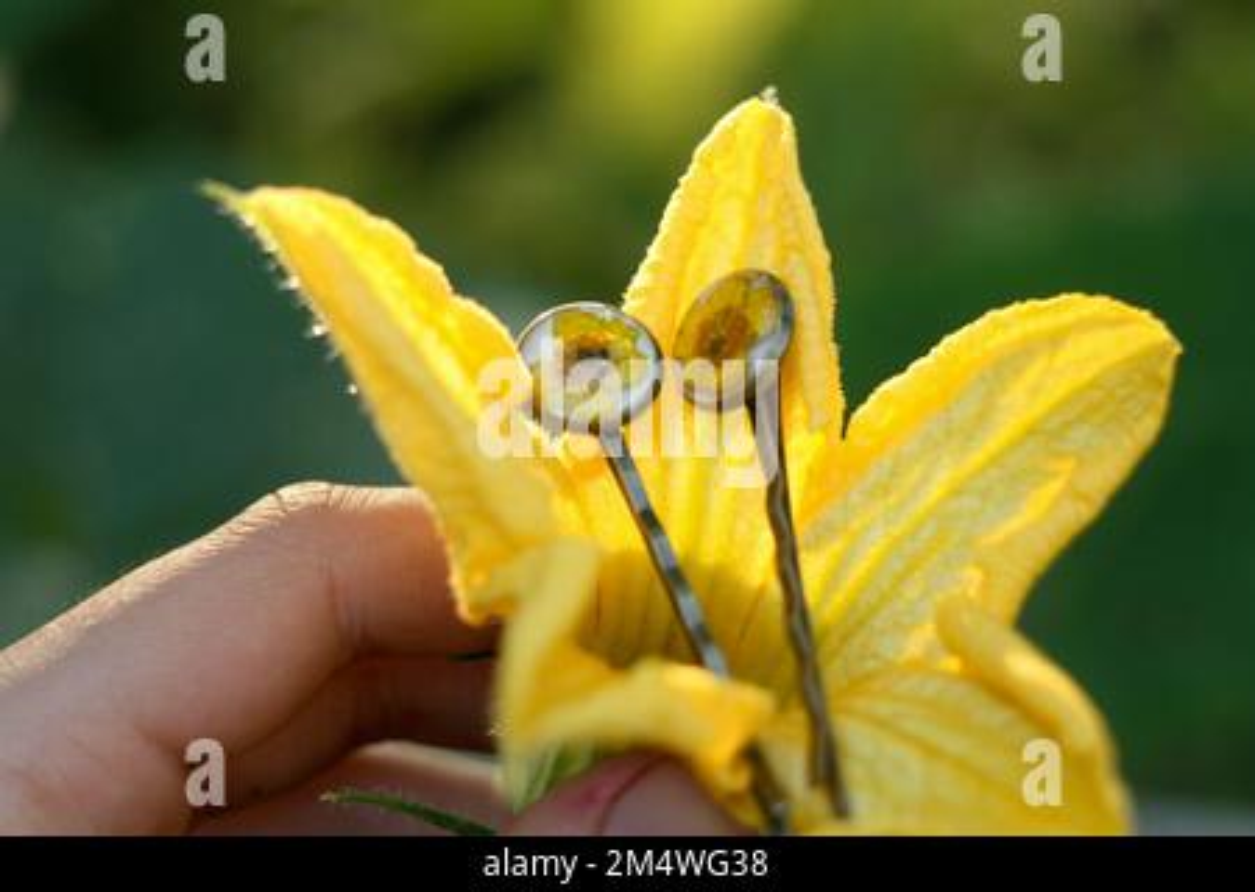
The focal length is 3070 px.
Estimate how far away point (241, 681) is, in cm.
32.9
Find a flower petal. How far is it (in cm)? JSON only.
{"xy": [408, 366], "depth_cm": 27.5}
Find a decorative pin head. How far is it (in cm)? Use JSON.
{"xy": [589, 366], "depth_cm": 29.7}
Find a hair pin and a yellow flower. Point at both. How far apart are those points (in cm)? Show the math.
Hair pin: at (751, 383), depth ~ 30.3 cm
Yellow flower: at (863, 511), depth ~ 31.7 cm
Gap across the image ~ 1.8 cm
Depth gap = 31.7 - 30.3 = 1.4 cm
Distance = sqrt(gap across the image**2 + depth gap**2) = sqrt(1.8**2 + 1.4**2) = 2.3 cm
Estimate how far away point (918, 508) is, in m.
0.315
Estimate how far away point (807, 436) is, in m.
0.316
